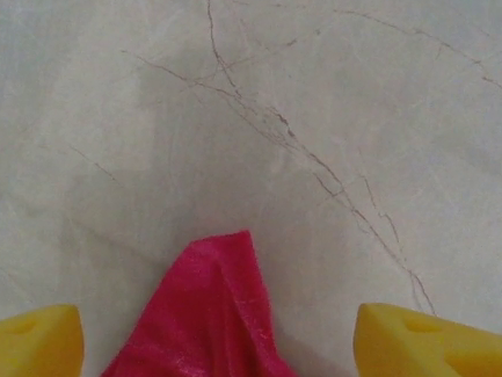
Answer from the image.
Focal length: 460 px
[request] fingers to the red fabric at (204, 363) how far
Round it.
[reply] Approx. 3 cm
